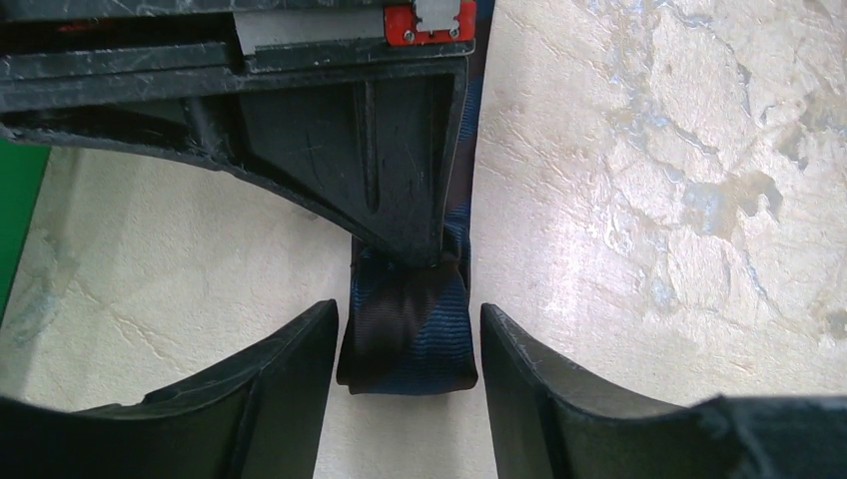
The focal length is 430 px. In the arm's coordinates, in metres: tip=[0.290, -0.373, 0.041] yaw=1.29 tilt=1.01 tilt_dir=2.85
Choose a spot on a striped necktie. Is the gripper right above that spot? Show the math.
Striped necktie: at (407, 344)
Going straight down, the gripper lands at: (407, 312)
Error right in the image: about 0.000 m
Error up in the image: about -0.010 m
Image right, in the arm's axes = (cos(yaw), sin(yaw)) = (cos(1.29), sin(1.29)) = (0.277, 0.961)
Image up, in the arm's axes = (-sin(yaw), cos(yaw)) = (-0.961, 0.277)
Move = error right * image right + error up * image up = 0.000 * (0.277, 0.961) + (-0.010) * (-0.961, 0.277) = (0.010, -0.003) m
New position = tip + move = (0.290, -0.373) + (0.010, -0.003) = (0.300, -0.376) m
Length of the move = sqrt(0.010^2 + (-0.003)^2) = 0.010 m
Lined up (within 0.02 m)? 0.010 < 0.02, so yes
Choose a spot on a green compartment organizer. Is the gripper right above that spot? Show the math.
Green compartment organizer: at (22, 159)
Going straight down, the gripper lands at: (407, 312)
Error right in the image: about -0.150 m
Error up in the image: about 0.057 m
Image right, in the arm's axes = (cos(yaw), sin(yaw)) = (cos(1.29), sin(1.29)) = (0.277, 0.961)
Image up, in the arm's axes = (-sin(yaw), cos(yaw)) = (-0.961, 0.277)
Move = error right * image right + error up * image up = -0.150 * (0.277, 0.961) + 0.057 * (-0.961, 0.277) = (-0.096, -0.128) m
New position = tip + move = (0.290, -0.373) + (-0.096, -0.128) = (0.194, -0.501) m
Length of the move = sqrt((-0.096)^2 + (-0.128)^2) = 0.160 m
Lined up (within 0.02 m)? 0.160 >= 0.02, so no
